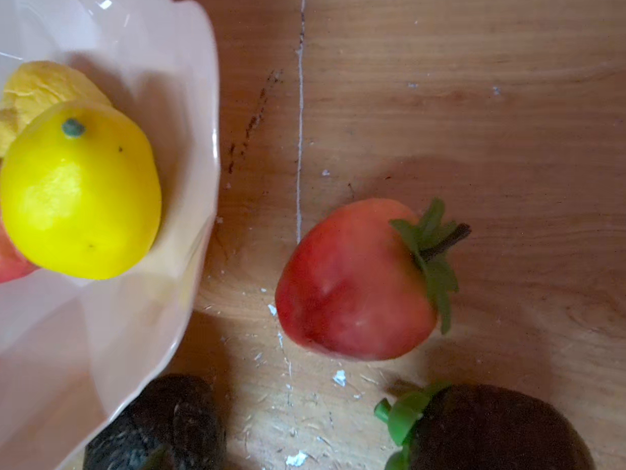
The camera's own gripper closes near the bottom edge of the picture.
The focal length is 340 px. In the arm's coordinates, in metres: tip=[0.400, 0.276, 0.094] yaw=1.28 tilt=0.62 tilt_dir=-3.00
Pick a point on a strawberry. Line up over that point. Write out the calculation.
Strawberry: at (357, 280)
Going straight down, the gripper lands at: (341, 391)
Error right in the picture ≈ 0.014 m
Error up in the picture ≈ 0.049 m
Picture right, in the arm's axes = (cos(yaw), sin(yaw)) = (cos(1.28), sin(1.28)) = (0.287, 0.958)
Picture up, in the arm's axes = (-sin(yaw), cos(yaw)) = (-0.958, 0.287)
Move = error right × picture right + error up × picture up = 0.014 × (0.287, 0.958) + 0.049 × (-0.958, 0.287) = (-0.043, 0.027) m
Target = tip + move = (0.400, 0.276) + (-0.043, 0.027) = (0.357, 0.303) m
Distance to move = √((-0.043)² + 0.027²) = 0.051 m
Already lined up (within 0.02 m)? 0.051 ≥ 0.02, so no
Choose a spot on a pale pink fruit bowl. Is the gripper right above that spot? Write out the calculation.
Pale pink fruit bowl: at (38, 371)
Going straight down, the gripper lands at: (341, 391)
Error right in the picture ≈ -0.162 m
Error up in the picture ≈ 0.004 m
Picture right, in the arm's axes = (cos(yaw), sin(yaw)) = (cos(1.28), sin(1.28)) = (0.287, 0.958)
Picture up, in the arm's axes = (-sin(yaw), cos(yaw)) = (-0.958, 0.287)
Move = error right × picture right + error up × picture up = -0.162 × (0.287, 0.958) + 0.004 × (-0.958, 0.287) = (-0.050, -0.154) m
Target = tip + move = (0.400, 0.276) + (-0.050, -0.154) = (0.350, 0.122) m
Distance to move = √((-0.050)² + (-0.154)²) = 0.162 m
Lined up (within 0.02 m)? 0.162 ≥ 0.02, so no
